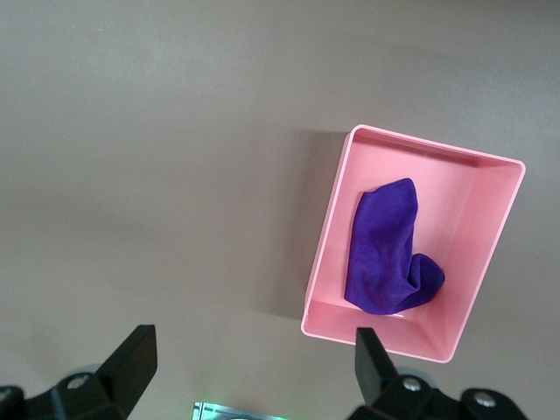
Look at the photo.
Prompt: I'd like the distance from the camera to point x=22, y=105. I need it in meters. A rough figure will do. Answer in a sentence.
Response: The distance from the camera to point x=22, y=105 is 0.55 m.

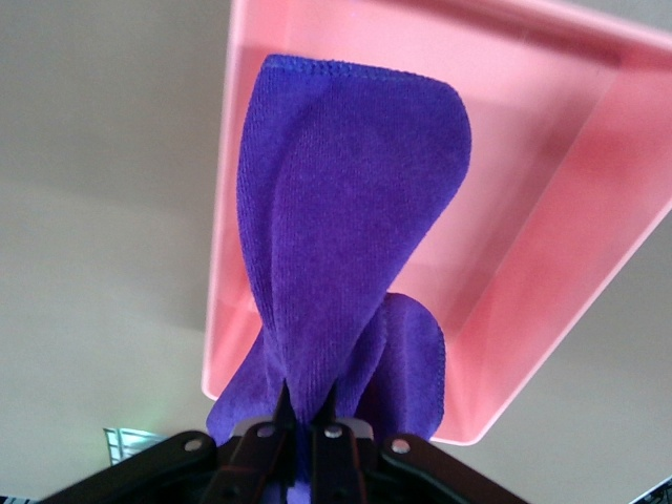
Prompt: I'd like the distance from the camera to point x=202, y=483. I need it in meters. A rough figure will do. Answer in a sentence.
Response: The distance from the camera to point x=202, y=483 is 0.11 m.

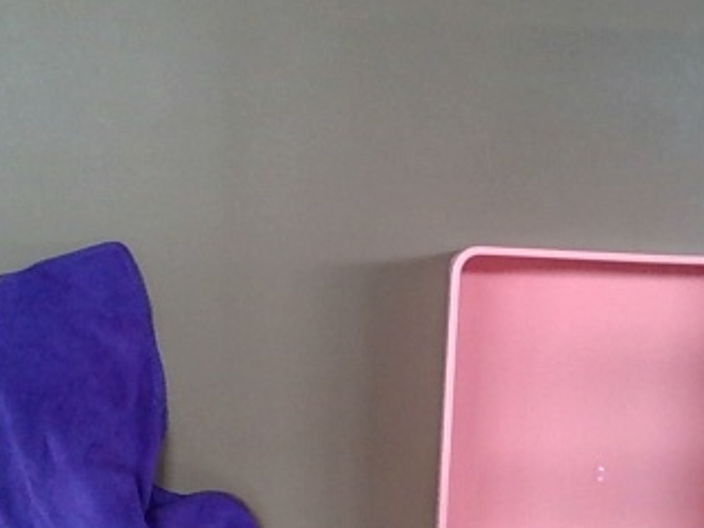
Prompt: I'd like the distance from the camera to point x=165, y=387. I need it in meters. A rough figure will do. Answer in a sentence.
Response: The distance from the camera to point x=165, y=387 is 0.58 m.

